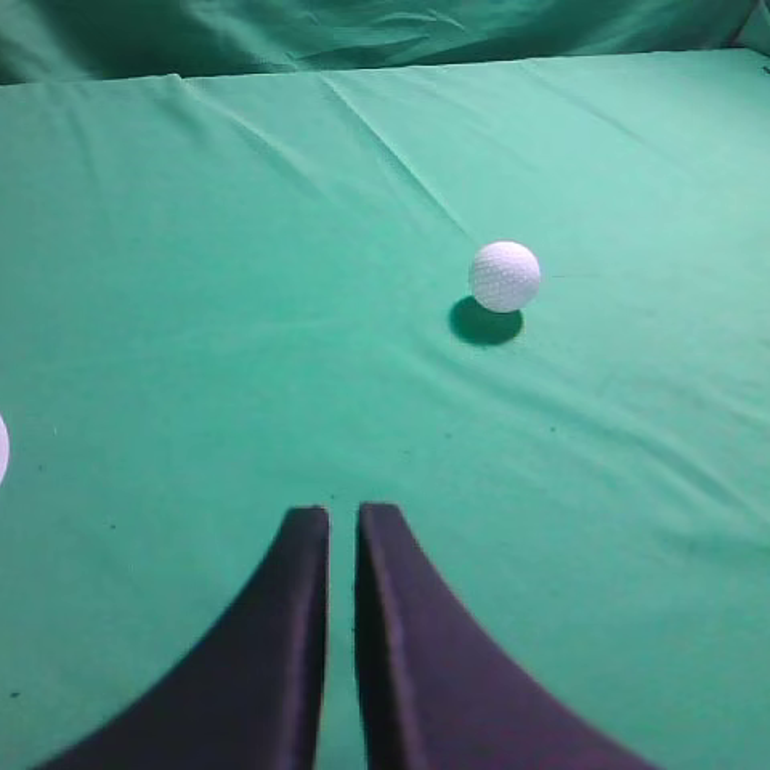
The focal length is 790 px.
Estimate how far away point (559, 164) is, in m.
0.619
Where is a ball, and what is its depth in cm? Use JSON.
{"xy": [506, 278], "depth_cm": 42.8}
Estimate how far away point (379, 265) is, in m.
0.484
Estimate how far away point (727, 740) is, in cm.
27.4
